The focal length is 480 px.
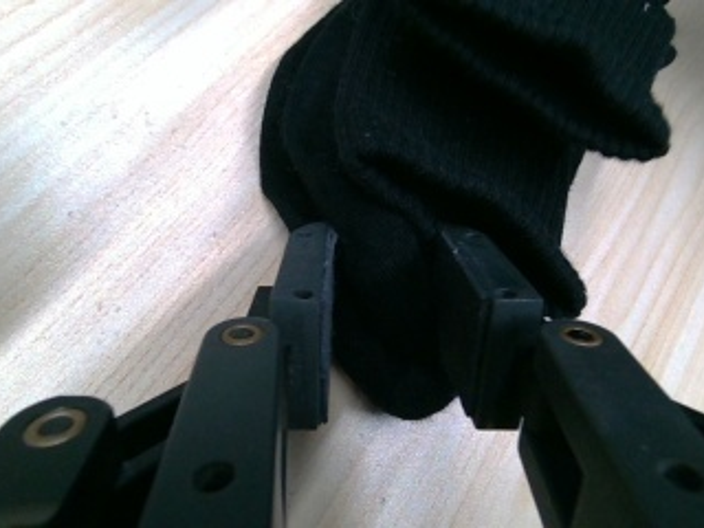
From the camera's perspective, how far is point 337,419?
0.354ft

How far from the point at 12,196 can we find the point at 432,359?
0.09m

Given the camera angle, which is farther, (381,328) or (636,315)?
(636,315)

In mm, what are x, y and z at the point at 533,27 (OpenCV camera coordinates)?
(32, -41, 83)

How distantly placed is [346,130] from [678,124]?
146mm

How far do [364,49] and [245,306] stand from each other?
0.194 ft

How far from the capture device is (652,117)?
8.9cm

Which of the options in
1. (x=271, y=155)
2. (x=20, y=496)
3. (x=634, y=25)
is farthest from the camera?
(x=271, y=155)

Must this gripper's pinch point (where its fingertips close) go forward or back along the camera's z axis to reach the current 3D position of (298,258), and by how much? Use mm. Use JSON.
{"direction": "back", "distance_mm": 30}

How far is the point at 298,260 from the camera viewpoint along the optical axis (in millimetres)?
81

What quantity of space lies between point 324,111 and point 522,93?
3.9cm

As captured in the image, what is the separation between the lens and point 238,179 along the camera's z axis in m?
0.11

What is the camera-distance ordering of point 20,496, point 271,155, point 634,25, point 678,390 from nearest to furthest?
point 20,496 → point 634,25 → point 271,155 → point 678,390

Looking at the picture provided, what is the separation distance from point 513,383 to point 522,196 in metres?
0.04

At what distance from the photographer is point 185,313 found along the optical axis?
0.10m

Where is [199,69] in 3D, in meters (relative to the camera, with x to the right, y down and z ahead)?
(-0.037, -0.048, 0.116)

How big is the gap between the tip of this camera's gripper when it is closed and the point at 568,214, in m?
0.07

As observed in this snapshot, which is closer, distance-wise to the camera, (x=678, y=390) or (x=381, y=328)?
(x=381, y=328)

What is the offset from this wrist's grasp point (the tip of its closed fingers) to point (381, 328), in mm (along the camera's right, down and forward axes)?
(-4, 11, -14)

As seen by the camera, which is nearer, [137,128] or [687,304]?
[137,128]

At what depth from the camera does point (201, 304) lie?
104 mm

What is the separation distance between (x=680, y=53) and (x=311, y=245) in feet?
0.59

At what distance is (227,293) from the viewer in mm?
106

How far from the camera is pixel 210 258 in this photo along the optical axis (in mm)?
107

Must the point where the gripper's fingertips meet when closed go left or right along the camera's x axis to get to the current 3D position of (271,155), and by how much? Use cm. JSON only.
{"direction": "left", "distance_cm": 2.8}

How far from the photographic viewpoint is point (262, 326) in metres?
0.07

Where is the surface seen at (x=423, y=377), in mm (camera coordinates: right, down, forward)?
(15, 24, 100)
